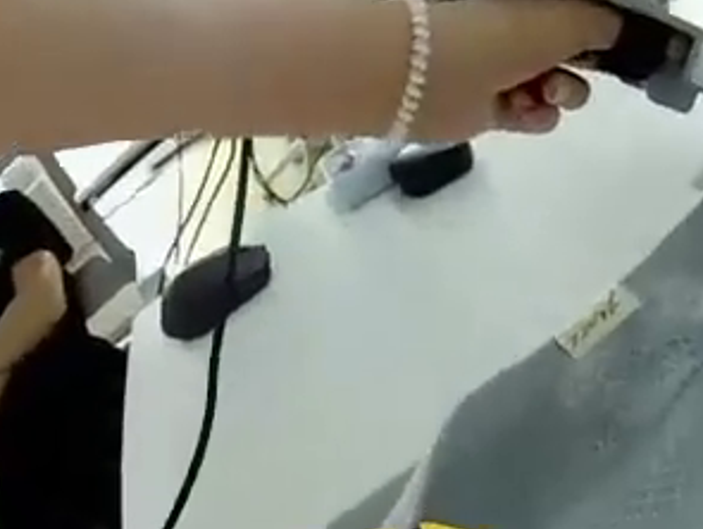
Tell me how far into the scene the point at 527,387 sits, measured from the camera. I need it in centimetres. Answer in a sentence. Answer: From the viewpoint of this photo, the point at 527,387 is 19.8 cm away.
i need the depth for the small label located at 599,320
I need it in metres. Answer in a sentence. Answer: The camera sees the small label located at 599,320 at a depth of 0.203 m.
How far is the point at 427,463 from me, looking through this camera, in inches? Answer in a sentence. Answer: From the viewpoint of this photo, the point at 427,463 is 7.6 in away.
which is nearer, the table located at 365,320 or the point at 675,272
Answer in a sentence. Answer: Out of the table located at 365,320 and the point at 675,272, closest to the camera is the point at 675,272.
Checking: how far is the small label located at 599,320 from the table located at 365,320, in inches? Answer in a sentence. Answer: Taking depth into account, the small label located at 599,320 and the table located at 365,320 are 5.0 in apart.
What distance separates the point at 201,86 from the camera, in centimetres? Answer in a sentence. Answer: The point at 201,86 lies at roughly 13.4 cm from the camera.
